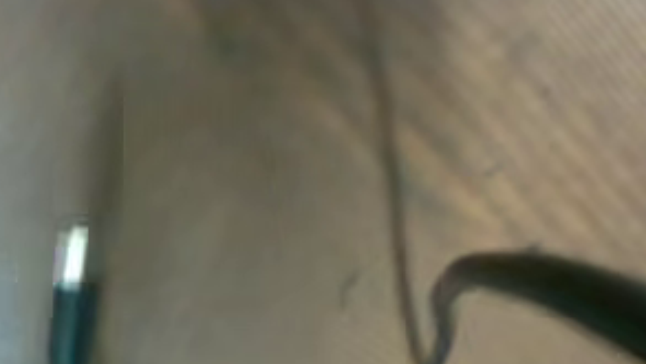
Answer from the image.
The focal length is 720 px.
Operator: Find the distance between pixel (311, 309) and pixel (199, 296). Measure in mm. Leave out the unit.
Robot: 37
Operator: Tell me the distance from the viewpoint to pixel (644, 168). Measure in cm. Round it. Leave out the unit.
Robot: 30
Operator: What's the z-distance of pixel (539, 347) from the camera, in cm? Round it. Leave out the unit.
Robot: 27
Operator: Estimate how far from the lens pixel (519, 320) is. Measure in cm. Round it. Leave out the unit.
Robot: 27
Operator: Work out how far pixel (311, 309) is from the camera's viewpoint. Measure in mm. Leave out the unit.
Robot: 237
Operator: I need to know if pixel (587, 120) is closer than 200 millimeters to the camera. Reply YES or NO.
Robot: NO.
